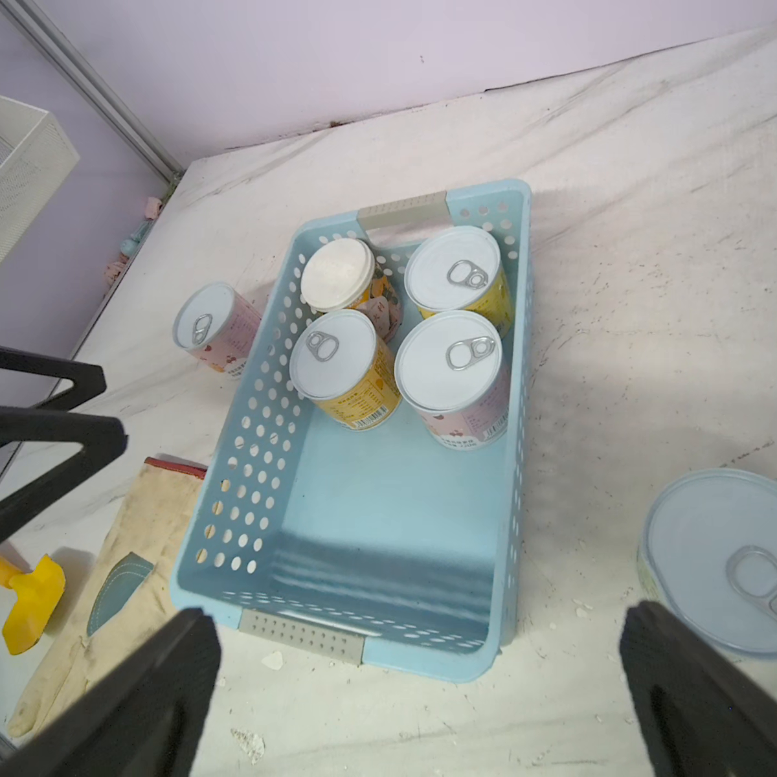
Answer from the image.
What's the approach distance from the fingertips to the green tin at [744, 561]? [cm] No need to be exact. Answer in a sentence. -> The green tin at [744, 561] lies ahead of the gripper tips, along the gripper axis, by 8 cm.
Say whether the arm needs to shift left or right to align with the green tin at [744, 561]. Answer in a sentence. -> Compared with the jaws, the green tin at [744, 561] is off to the right.
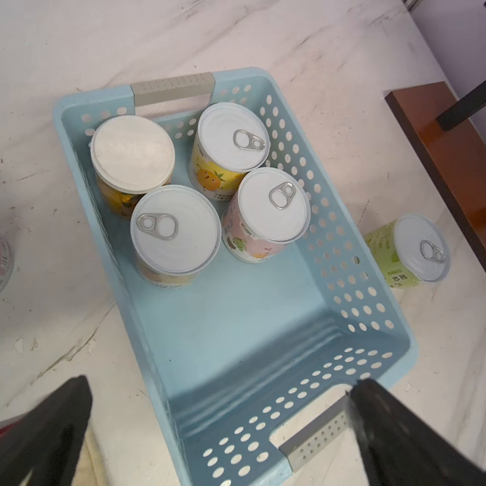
What's the approach distance from the fingertips to the green tin at [410, 248]? [cm] No need to be exact. Answer in a sentence. -> The green tin at [410, 248] lies ahead of the gripper tips, along the gripper axis, by 20 cm.
Say whether the arm needs to shift left or right to align with the green tin at [410, 248]. Answer in a sentence. -> Compared with the jaws, the green tin at [410, 248] is off to the right.
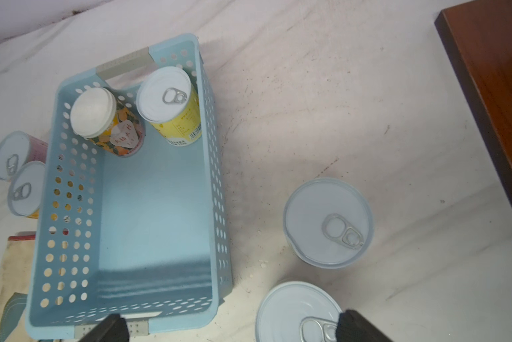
What's the approach distance from the fingertips to the orange-label tin at [94, 112]? [cm] No need to be exact. Answer in a sentence. -> The orange-label tin at [94, 112] lies ahead of the gripper tips, along the gripper axis, by 24 cm.
Say whether the arm needs to shift left or right to align with the amber tin at [27, 189]. Answer in a sentence. -> Compared with the jaws, the amber tin at [27, 189] is off to the left.
